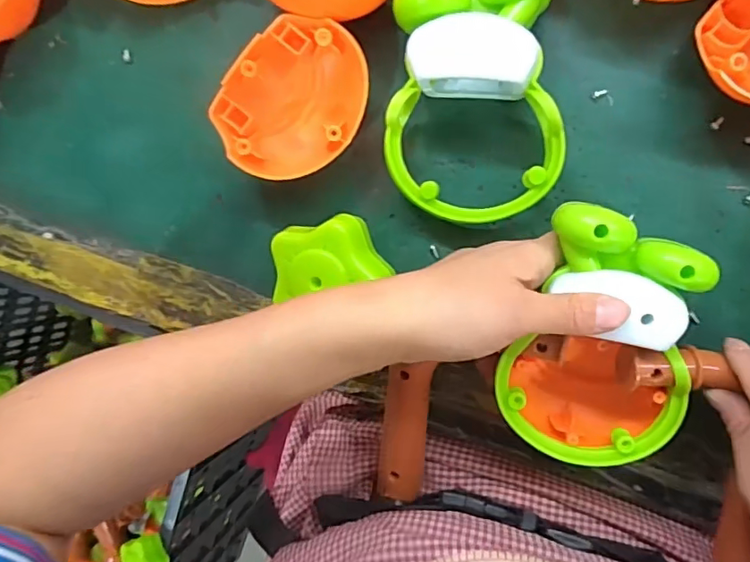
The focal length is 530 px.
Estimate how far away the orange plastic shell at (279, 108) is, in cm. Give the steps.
Edges: (289, 14), (289, 180)
Actual size ≈ 9.8 cm
Size in the image = 180 − 14 = 166 px
Distance from the camera = focal length × actual size / size in the image = 530 × 9.8 / 166 = 31.3 cm
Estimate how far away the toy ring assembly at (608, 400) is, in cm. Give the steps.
Edges: (629, 217), (541, 453)
Actual size ≈ 13.4 cm
Size in the image = √((629 − 541)² + (453 − 217)²) = 252 px
Distance from the camera = focal length × actual size / size in the image = 530 × 13.4 / 252 = 28.2 cm
